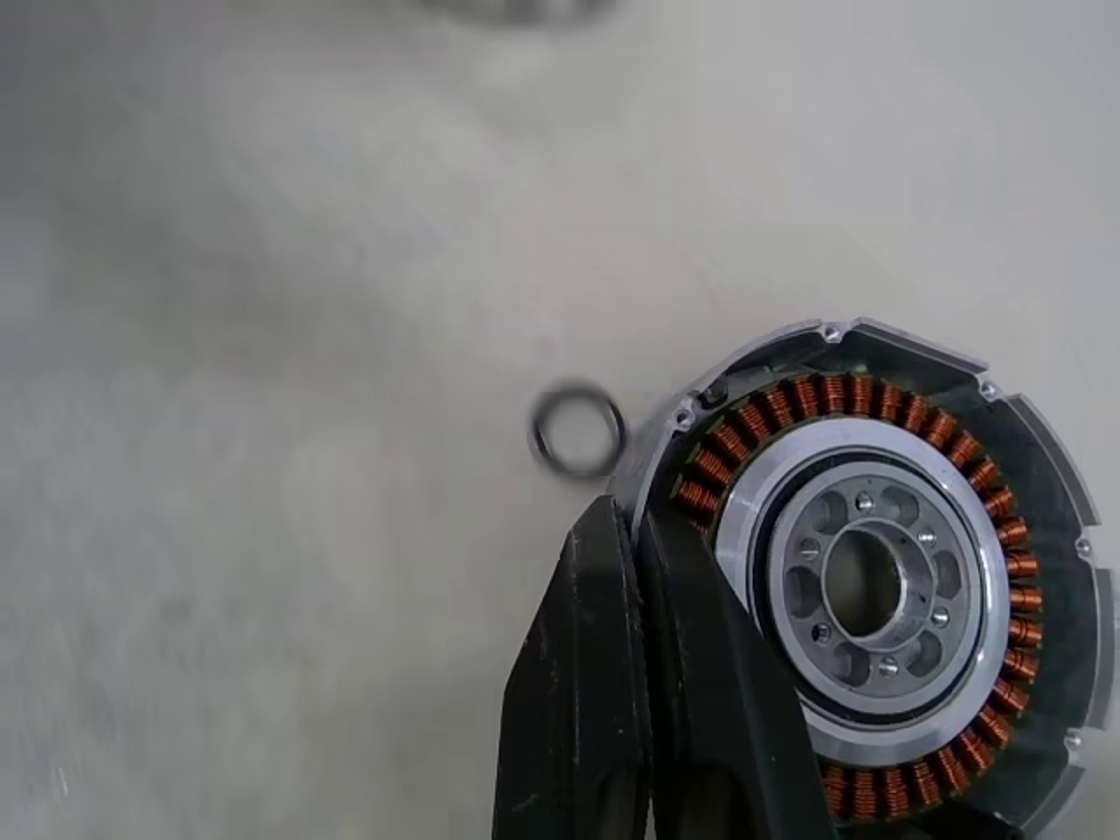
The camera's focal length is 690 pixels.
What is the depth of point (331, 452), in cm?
11.8
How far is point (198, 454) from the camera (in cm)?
11.5
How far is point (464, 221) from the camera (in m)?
0.140
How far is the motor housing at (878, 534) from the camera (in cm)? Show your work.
Physical span ≈ 8.3 cm
Opposite edges: (744, 348), (1070, 799)
Span in the image = √((1070 − 744)² + (799 − 348)²) = 556 px
Depth = focal length × physical span ÷ span in the image = 690 × 8.3 ÷ 556 = 10.3 cm
